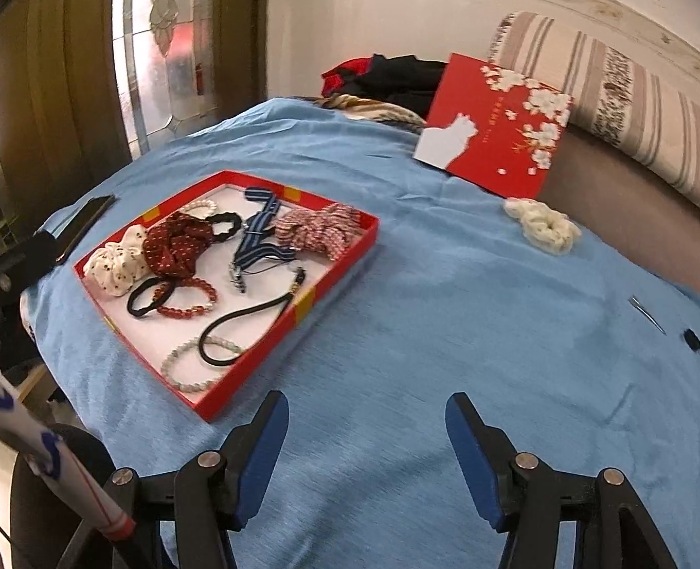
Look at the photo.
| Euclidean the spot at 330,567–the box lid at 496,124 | 60.9 centimeters. |
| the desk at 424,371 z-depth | 24.2 centimeters. |
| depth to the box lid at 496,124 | 45.2 centimeters. |
